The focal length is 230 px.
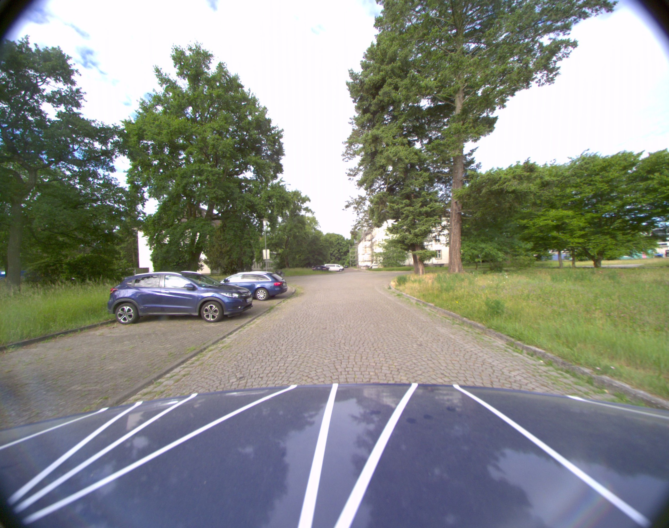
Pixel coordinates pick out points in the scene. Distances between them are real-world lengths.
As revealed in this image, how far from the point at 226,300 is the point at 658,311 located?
1111cm

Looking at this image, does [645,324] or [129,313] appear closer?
[645,324]

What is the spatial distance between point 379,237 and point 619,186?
3404 cm

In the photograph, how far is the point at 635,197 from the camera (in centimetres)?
1818

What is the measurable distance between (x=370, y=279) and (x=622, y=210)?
24.2m

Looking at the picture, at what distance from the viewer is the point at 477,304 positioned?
768 centimetres

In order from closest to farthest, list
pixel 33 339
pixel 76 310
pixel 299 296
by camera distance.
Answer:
pixel 33 339 < pixel 76 310 < pixel 299 296

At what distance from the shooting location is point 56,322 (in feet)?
21.6

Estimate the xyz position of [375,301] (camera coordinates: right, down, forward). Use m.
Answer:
(1.85, 1.61, 10.93)

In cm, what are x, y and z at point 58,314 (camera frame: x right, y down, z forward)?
(-817, 139, 691)

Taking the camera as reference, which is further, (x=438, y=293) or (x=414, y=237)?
(x=414, y=237)

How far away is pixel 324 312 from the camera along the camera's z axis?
28.3 ft

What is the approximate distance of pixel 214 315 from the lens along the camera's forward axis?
7097 mm

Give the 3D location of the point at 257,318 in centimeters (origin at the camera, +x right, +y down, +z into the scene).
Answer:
(-277, 183, 836)

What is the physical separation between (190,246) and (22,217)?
34.2 feet

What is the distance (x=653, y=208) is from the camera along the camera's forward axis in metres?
19.8

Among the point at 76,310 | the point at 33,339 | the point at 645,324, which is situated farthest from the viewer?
the point at 76,310

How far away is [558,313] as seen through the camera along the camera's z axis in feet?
19.5

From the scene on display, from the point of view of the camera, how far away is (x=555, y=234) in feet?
71.3

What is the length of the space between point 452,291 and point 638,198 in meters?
22.3

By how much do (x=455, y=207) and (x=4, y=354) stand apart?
21.9 meters

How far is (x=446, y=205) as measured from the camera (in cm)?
2105

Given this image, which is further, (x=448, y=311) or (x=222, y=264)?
(x=222, y=264)
